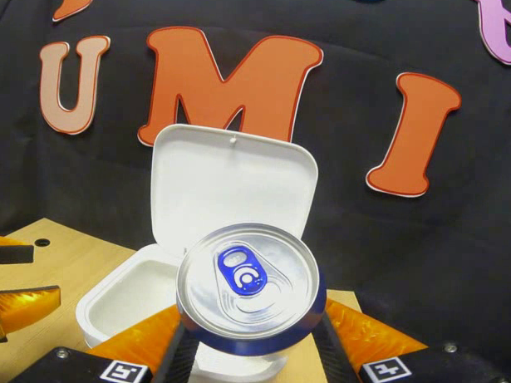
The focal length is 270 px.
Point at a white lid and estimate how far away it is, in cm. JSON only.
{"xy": [233, 177], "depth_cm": 29.4}
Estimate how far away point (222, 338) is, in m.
0.09
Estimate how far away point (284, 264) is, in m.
0.11
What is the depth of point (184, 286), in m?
0.11
